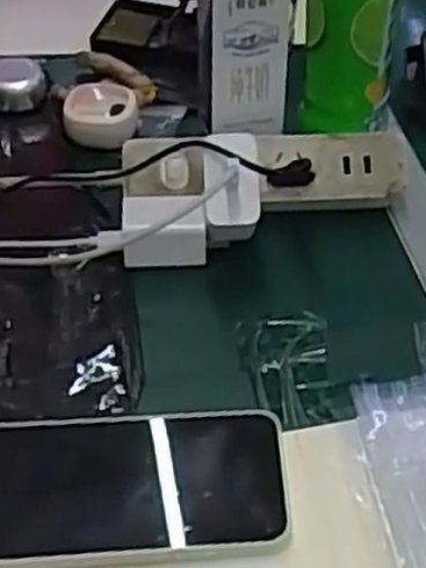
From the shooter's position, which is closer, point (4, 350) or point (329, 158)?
point (4, 350)

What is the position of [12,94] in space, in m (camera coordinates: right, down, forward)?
(-0.143, -0.137, 0.638)

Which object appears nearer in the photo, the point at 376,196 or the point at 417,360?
the point at 417,360

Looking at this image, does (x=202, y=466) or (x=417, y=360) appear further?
(x=417, y=360)

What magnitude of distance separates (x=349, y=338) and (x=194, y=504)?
0.143 metres

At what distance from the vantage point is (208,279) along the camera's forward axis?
0.541 meters

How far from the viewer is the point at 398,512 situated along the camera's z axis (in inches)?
15.73

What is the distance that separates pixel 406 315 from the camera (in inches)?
20.30

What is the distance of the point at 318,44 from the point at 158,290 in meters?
0.188

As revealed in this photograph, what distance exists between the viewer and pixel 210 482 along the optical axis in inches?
17.03

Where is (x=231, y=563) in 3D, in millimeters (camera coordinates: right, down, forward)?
(9, 130, 410)

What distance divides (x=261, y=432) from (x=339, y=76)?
0.799 feet

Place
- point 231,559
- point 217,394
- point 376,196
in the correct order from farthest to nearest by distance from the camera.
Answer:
point 376,196, point 217,394, point 231,559

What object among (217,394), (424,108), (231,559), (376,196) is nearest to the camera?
(231,559)

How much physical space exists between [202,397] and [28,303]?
122mm

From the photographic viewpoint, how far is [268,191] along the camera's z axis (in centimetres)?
54.8

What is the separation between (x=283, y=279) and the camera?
54.1 cm

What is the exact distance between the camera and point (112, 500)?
1.391 feet

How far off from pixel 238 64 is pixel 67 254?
16.6cm

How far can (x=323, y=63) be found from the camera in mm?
558

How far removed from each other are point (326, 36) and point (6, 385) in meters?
0.286

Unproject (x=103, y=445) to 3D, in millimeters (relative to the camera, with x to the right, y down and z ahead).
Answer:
(-54, 81, 448)

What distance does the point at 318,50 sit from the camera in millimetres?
555
